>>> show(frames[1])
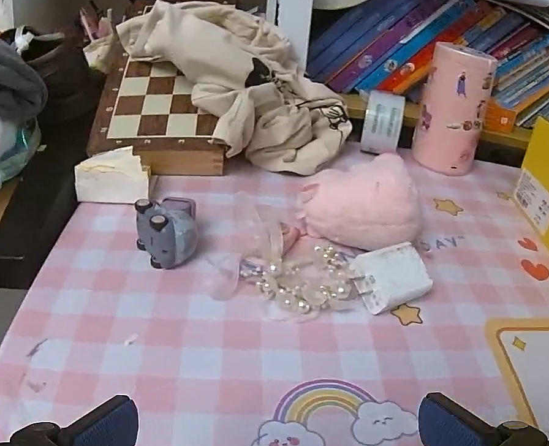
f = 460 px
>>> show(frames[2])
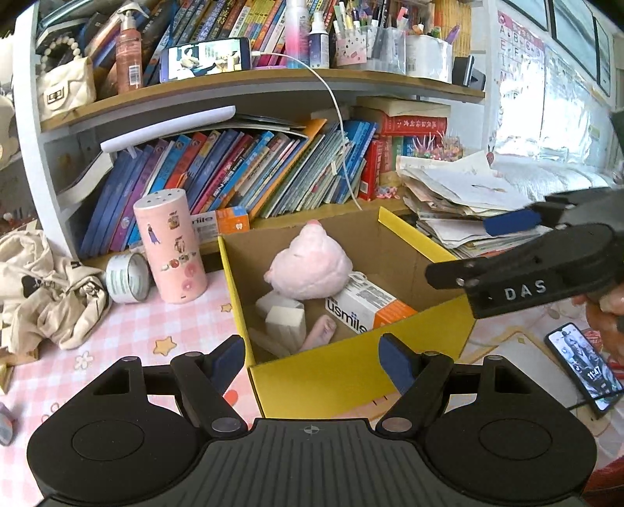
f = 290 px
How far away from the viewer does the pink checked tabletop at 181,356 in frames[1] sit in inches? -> 11.5 inches
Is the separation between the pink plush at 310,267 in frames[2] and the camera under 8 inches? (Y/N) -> N
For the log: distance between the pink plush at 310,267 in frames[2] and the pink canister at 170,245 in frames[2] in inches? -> 8.3 inches
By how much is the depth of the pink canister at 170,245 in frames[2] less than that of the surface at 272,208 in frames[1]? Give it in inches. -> 3.2 inches
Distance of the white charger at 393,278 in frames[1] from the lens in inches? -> 13.3 inches
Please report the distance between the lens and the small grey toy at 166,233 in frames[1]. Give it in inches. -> 13.7 inches
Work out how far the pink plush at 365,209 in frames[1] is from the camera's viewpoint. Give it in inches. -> 14.7 inches
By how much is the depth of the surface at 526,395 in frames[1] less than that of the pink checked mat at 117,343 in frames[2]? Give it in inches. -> 2.9 inches
